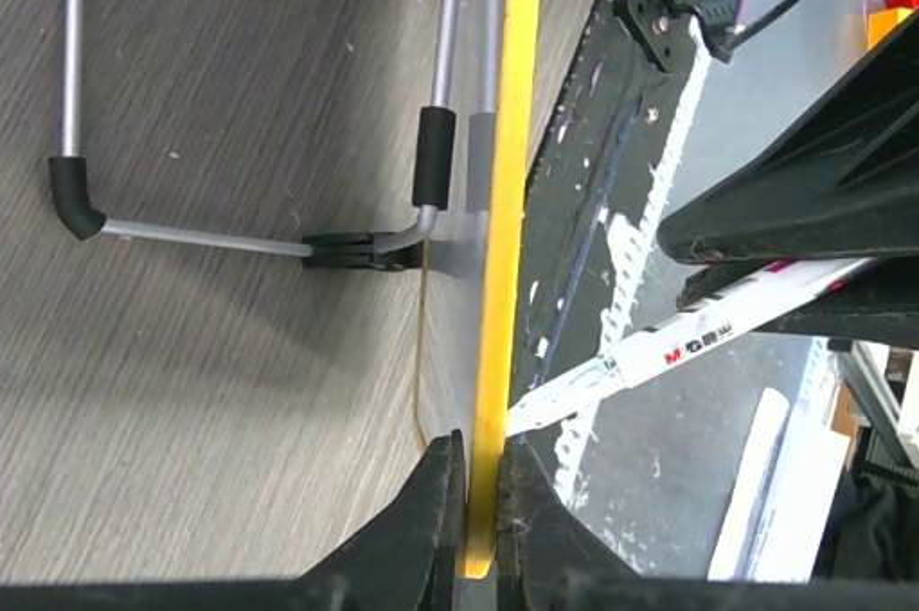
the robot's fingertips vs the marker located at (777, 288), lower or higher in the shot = lower
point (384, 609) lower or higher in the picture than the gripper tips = lower
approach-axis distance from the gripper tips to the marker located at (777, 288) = 0.03 m
